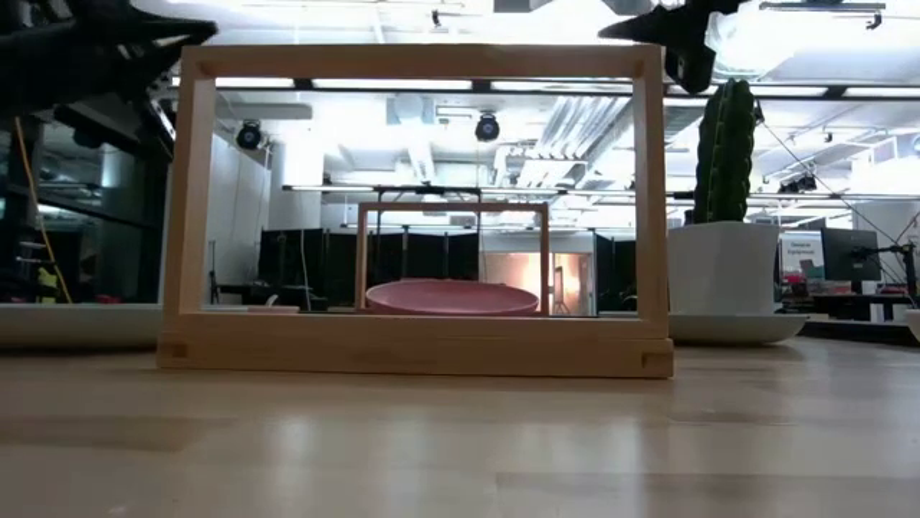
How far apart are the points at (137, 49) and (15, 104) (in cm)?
10.6
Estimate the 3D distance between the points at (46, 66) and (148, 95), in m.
0.068
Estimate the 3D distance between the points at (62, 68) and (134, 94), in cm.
4.7
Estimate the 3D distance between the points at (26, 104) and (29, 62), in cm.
3.9
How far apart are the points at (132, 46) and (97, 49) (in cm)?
7.0
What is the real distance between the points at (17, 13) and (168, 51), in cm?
13.8
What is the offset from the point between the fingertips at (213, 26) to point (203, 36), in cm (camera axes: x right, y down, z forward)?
-0.6, 1.0, -0.4
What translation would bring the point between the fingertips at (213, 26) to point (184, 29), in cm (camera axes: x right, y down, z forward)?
-1.6, 0.8, -1.2
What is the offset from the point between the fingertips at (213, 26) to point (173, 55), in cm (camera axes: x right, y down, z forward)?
-2.8, 2.7, -0.7
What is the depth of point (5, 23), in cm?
38.3
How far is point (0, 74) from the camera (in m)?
0.355
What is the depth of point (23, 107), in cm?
37.8
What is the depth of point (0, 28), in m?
0.378
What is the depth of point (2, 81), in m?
0.358
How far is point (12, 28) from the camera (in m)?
0.388
